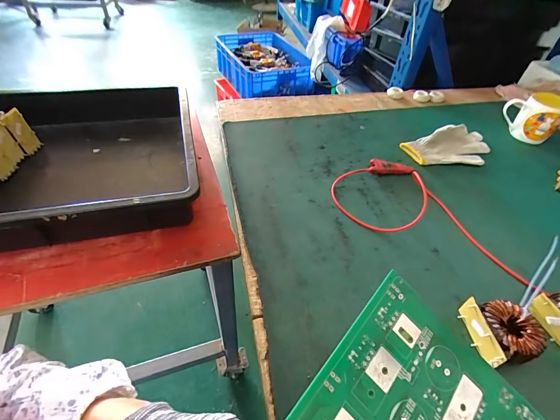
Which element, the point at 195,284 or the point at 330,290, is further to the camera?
the point at 195,284

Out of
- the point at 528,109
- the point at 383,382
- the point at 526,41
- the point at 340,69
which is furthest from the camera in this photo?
the point at 340,69

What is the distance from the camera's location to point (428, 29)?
2.730 feet

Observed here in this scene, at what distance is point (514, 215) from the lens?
1.766 feet

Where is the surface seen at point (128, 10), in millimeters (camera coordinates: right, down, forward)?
(-1117, -1479, 2231)

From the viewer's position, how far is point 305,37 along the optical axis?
6.075ft

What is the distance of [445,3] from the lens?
0.772 m

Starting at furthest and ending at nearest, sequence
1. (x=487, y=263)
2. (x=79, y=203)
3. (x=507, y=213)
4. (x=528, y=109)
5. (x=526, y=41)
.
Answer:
(x=526, y=41)
(x=528, y=109)
(x=507, y=213)
(x=487, y=263)
(x=79, y=203)

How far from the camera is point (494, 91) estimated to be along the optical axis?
92.3cm

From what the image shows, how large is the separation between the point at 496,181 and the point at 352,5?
129.3 centimetres

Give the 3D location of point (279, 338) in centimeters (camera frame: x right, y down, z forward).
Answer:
(-0.1, 15.7, 36.9)

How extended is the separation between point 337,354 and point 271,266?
0.206 metres

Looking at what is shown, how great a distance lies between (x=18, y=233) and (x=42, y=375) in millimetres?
201

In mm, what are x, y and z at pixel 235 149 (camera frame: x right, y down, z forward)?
(-92, -124, 621)

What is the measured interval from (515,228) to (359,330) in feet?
1.417

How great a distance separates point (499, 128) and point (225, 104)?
0.683 m

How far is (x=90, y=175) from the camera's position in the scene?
54.1 centimetres

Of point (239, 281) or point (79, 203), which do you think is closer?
point (79, 203)

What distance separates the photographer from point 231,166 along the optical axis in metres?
0.585

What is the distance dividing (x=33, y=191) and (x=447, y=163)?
78.1 cm

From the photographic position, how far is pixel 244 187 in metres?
0.548

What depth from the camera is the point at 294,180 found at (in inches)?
22.38
